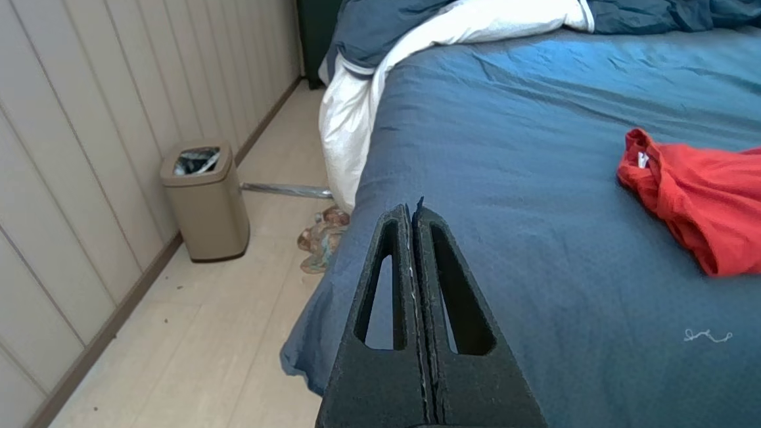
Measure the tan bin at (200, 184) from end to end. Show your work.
Actual span ≈ 33.5 cm
Edge pixels: (190, 141), (219, 259)
Apparent span = √((219 - 190)² + (259 - 141)²) = 122 px
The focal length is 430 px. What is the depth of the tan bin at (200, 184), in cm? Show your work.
Depth = focal length · actual span / apparent span = 430 · 33.5 / 122 = 118.1 cm
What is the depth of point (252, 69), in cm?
164.7
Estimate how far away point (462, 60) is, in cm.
82.4
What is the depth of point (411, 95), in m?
0.708
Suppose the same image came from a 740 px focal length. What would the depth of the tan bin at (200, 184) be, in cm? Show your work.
Depth = focal length · actual span / apparent span = 740 · 33.5 / 122 = 203.2 cm
